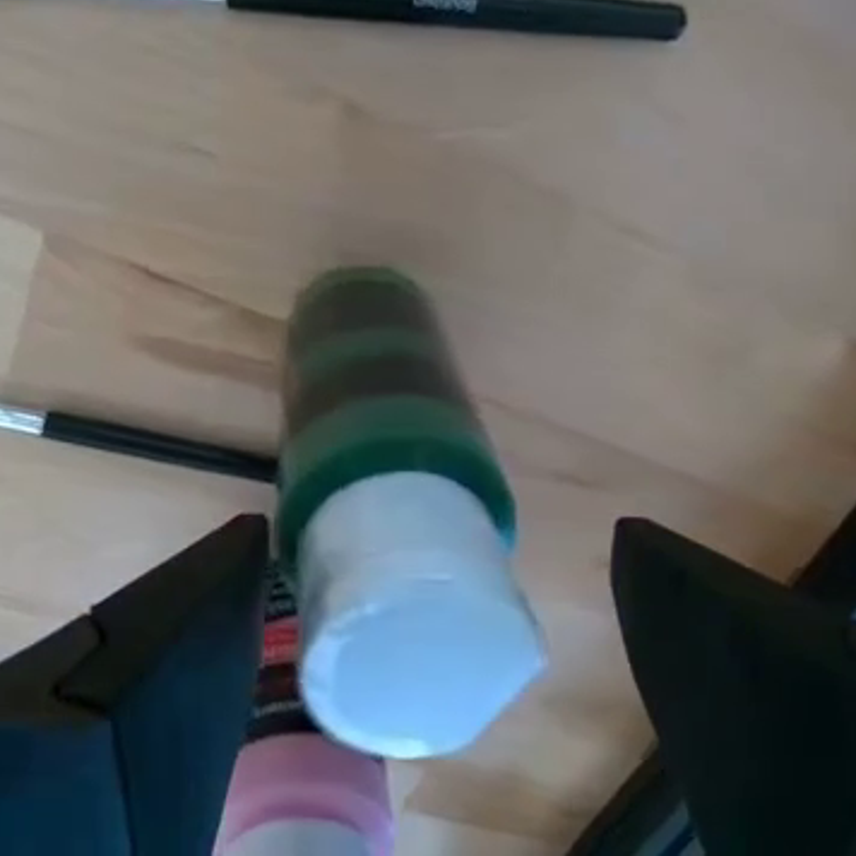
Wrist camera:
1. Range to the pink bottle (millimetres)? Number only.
128
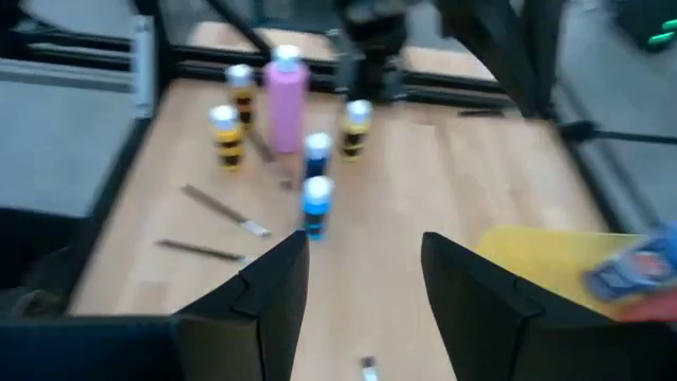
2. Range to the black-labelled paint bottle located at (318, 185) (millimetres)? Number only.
383
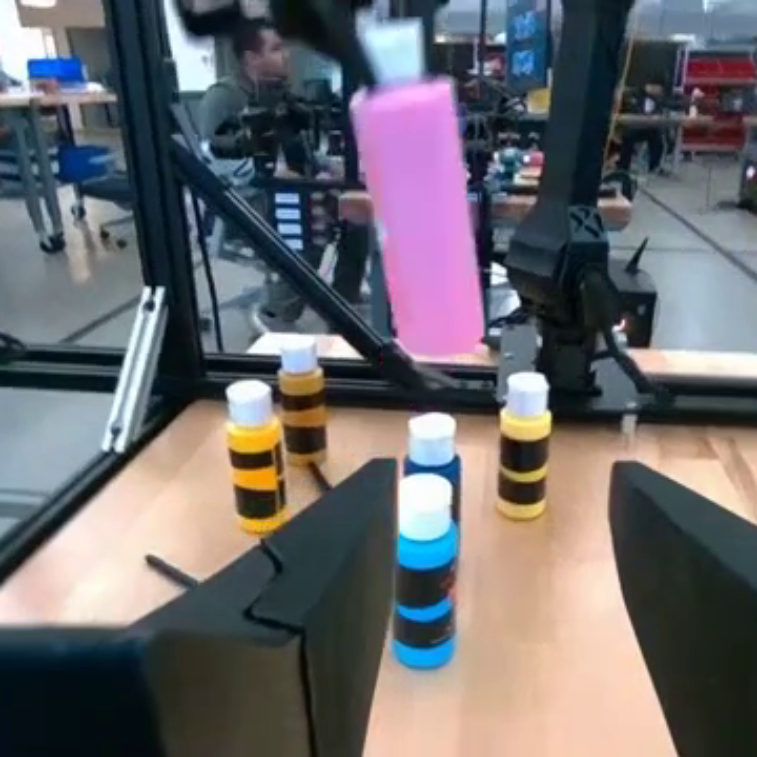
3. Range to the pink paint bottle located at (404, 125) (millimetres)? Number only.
314
